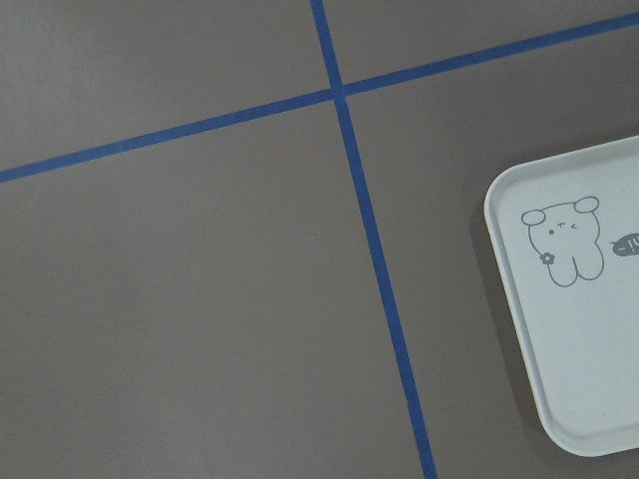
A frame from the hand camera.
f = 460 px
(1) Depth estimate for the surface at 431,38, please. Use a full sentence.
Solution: From the viewpoint of this photo, the surface at 431,38 is 0.379 metres away.
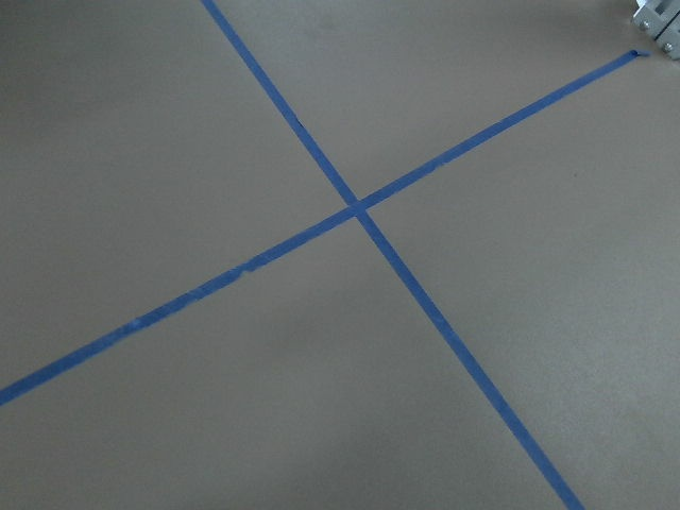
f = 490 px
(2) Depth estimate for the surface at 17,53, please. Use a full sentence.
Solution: From the viewpoint of this photo, the surface at 17,53 is 0.412 metres away.
